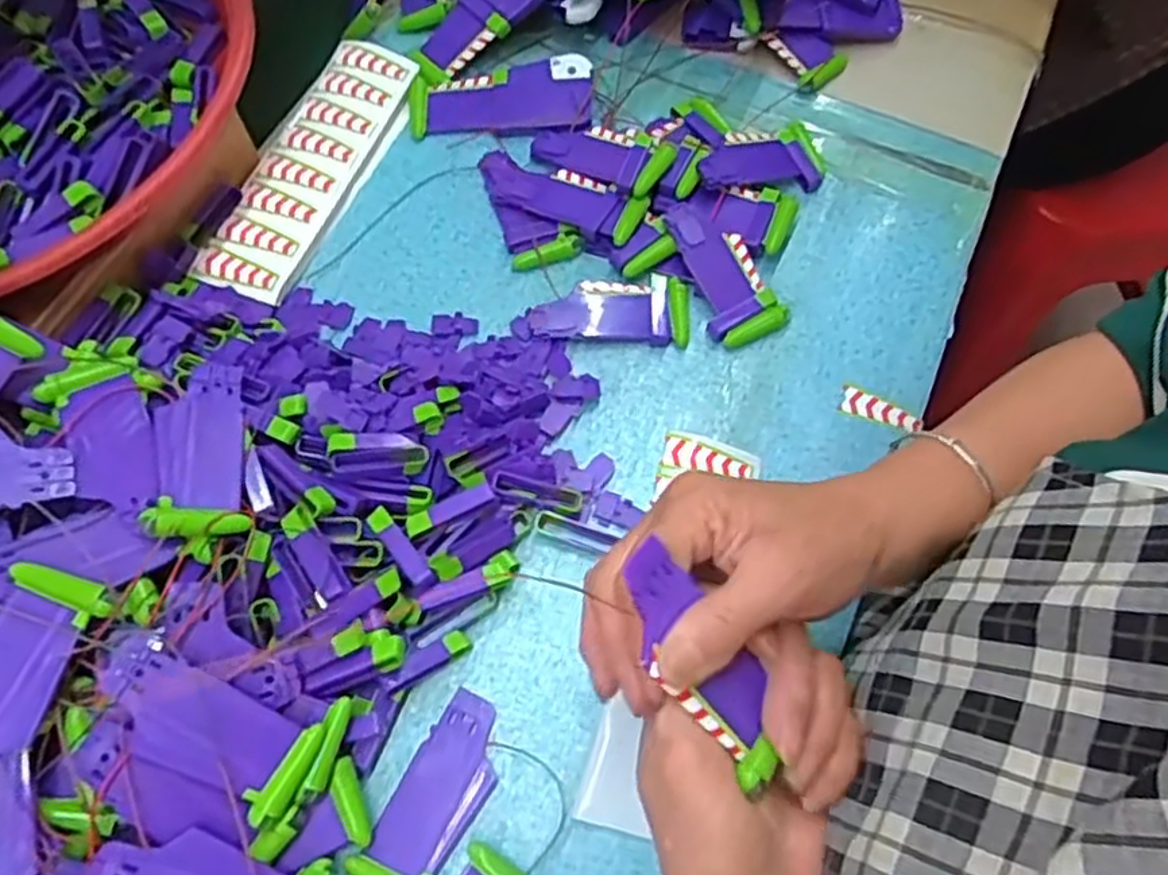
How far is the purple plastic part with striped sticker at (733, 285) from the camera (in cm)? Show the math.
Edge pixels: (674, 205), (759, 339)
True size ≈ 9.3 cm
Size in the image = sqrt((759 - 674)^2 + (339 - 205)^2) = 159 px
Focal length ≈ 850 px
Distance from the camera = focal length * true size / size in the image = 850 * 9.3 / 159 = 49.7 cm
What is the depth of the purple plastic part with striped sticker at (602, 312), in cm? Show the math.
Edge pixels: (514, 323), (689, 336)
True size ≈ 10.1 cm
Size in the image = sqrt((689 - 514)^2 + (336 - 323)^2) = 175 px
Distance from the camera = focal length * true size / size in the image = 850 * 10.1 / 175 = 49.1 cm
